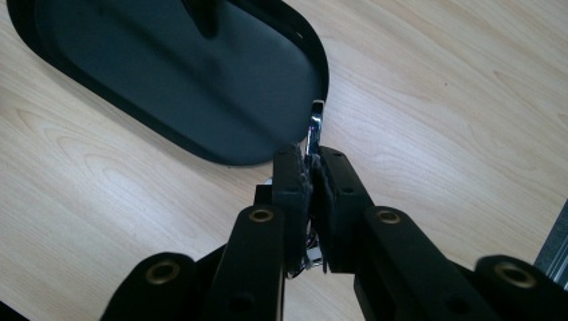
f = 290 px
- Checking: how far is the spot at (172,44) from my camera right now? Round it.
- approx. 0.27 m
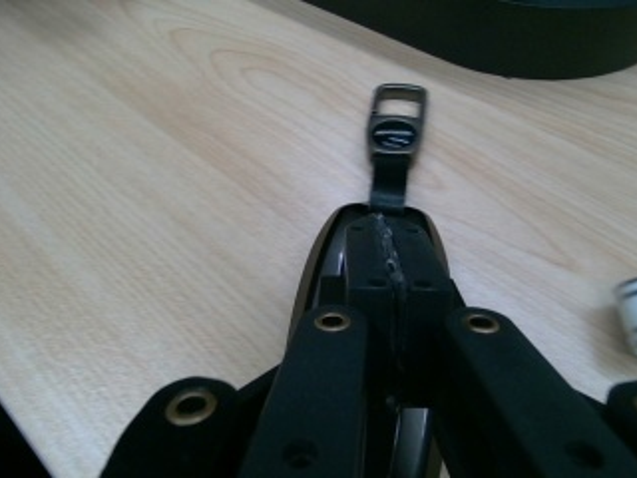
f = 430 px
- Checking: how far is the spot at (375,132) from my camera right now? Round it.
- approx. 0.16 m
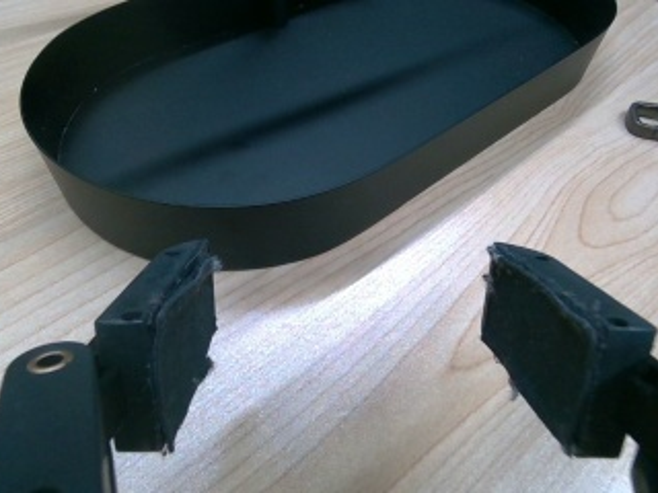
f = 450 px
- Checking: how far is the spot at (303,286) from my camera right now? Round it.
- approx. 0.15 m
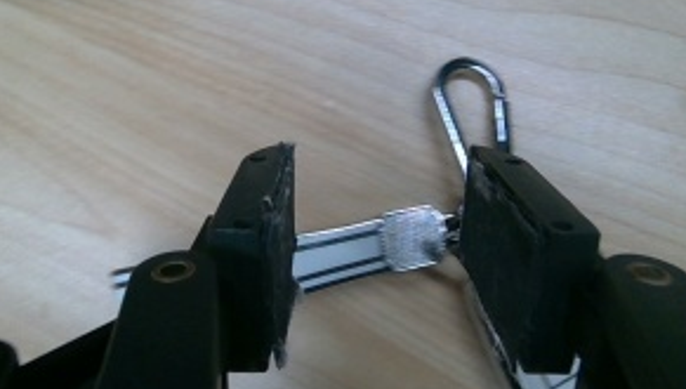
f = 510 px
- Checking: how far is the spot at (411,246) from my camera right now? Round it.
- approx. 0.14 m
